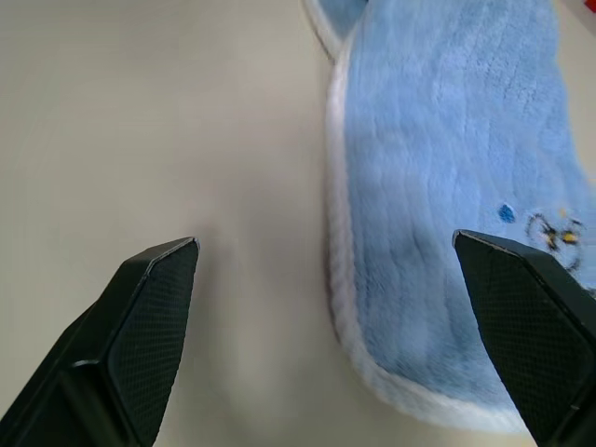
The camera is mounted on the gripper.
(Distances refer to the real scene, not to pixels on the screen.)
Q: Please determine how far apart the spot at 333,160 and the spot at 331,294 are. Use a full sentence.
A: A string stretched from the spot at 333,160 to the spot at 331,294 would measure 5.5cm.
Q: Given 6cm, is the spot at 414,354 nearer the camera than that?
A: no
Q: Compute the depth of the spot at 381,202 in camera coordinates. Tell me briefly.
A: The depth of the spot at 381,202 is 14.3cm.
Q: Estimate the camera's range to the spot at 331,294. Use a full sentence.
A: The distance from the camera to the spot at 331,294 is 13.0cm.
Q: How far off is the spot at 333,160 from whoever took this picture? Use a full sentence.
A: Along the camera's viewing axis, the spot at 333,160 is 15.1cm out.
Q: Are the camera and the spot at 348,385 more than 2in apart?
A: yes
